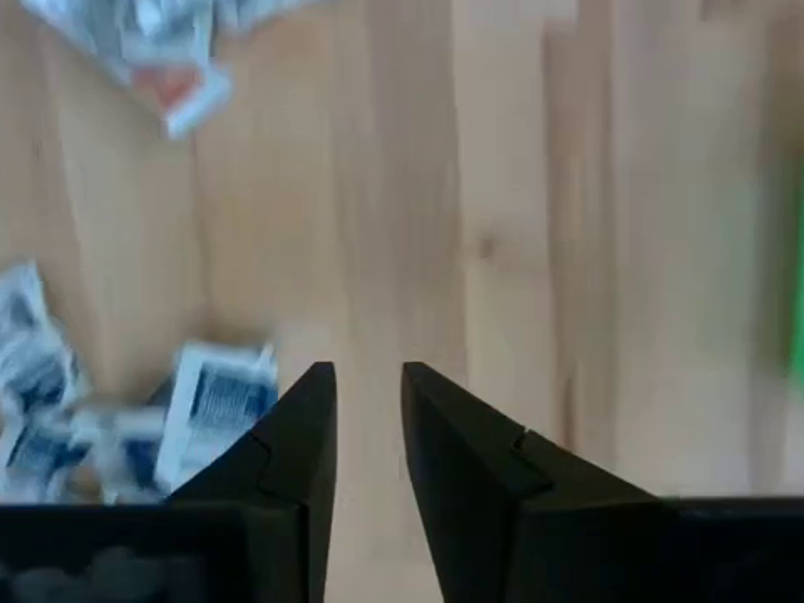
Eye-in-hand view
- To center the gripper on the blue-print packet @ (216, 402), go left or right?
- left
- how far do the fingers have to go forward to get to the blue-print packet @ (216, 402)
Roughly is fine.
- 6 cm
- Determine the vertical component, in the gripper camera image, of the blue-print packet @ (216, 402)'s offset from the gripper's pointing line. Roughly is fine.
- down 4 cm
